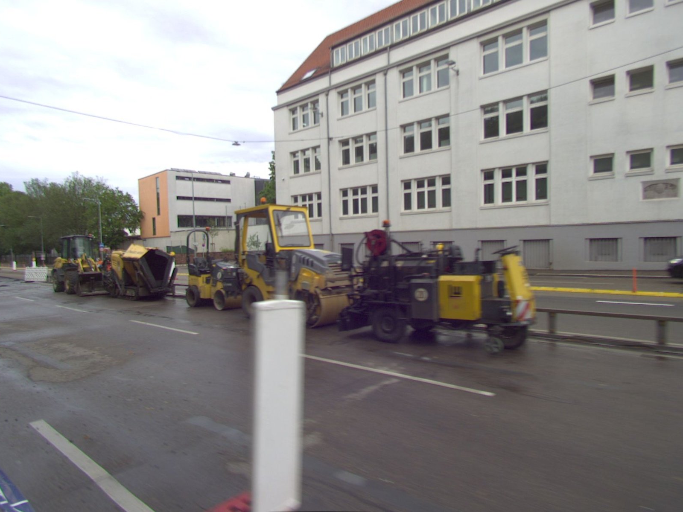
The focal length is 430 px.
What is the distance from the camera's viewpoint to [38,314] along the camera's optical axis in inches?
450

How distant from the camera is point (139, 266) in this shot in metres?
14.5

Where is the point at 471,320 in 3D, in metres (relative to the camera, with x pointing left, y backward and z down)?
(-2.00, -6.70, 0.97)

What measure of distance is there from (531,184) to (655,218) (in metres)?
5.92

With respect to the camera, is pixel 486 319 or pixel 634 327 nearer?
pixel 486 319

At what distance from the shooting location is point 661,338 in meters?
6.59

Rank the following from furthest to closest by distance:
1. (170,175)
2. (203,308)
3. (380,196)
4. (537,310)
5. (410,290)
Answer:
(170,175)
(380,196)
(203,308)
(410,290)
(537,310)

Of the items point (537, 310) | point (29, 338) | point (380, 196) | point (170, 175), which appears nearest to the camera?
point (537, 310)

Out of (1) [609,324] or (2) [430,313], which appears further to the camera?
(1) [609,324]

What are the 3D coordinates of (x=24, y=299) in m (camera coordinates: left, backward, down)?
(12.69, -16.51, 1.69)

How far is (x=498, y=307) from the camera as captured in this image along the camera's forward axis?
6.57 meters

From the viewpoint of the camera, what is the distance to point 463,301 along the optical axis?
21.7 ft

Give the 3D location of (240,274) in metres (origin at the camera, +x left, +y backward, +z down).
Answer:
(2.51, -10.37, 0.43)

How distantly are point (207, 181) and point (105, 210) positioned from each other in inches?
672

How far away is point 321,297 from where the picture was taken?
8828 millimetres

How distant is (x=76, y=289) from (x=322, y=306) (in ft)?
46.3

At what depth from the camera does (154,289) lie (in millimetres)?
14740

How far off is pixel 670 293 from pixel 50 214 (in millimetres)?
90954

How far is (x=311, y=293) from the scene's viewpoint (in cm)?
880

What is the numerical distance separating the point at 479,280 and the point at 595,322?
3603 millimetres

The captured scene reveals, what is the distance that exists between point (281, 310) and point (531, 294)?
6.00m

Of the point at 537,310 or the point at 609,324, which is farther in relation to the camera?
the point at 609,324

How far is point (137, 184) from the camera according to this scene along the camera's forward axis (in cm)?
7324
